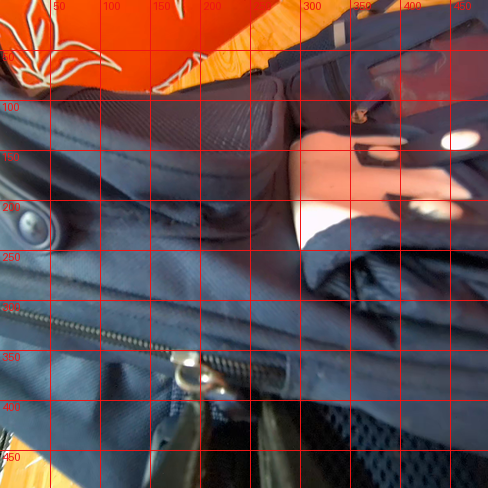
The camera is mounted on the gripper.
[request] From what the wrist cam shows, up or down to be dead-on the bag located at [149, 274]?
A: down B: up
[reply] B
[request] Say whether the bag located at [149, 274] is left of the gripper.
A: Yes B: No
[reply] A
